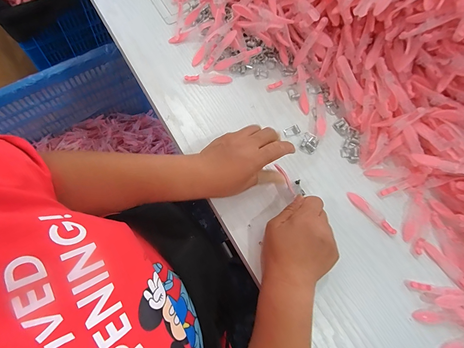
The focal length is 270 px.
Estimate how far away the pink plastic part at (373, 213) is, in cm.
38.3
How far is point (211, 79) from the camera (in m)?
0.44
